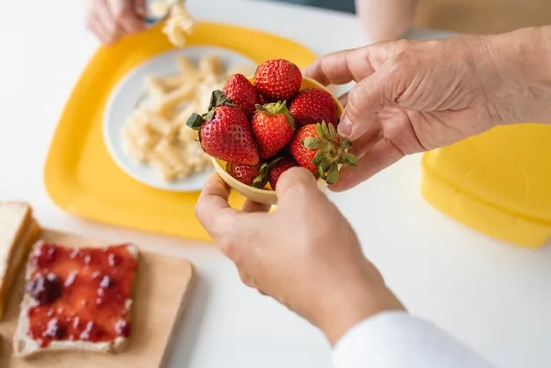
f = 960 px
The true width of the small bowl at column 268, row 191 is 0.114 m.
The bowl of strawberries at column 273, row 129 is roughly 0.123 m across.
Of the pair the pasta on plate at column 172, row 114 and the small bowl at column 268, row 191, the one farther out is the pasta on plate.
